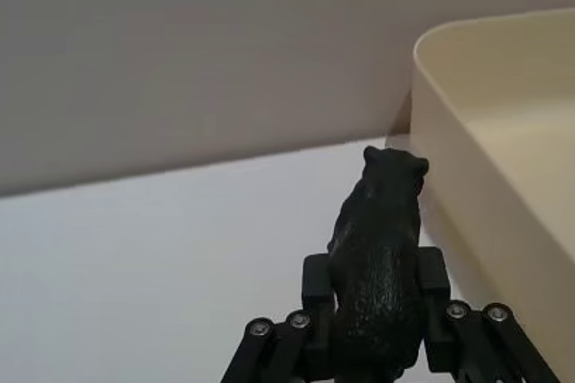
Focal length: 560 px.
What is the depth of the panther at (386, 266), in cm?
15.9
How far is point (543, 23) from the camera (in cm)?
36.4
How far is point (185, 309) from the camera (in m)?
0.26
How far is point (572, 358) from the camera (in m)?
0.22
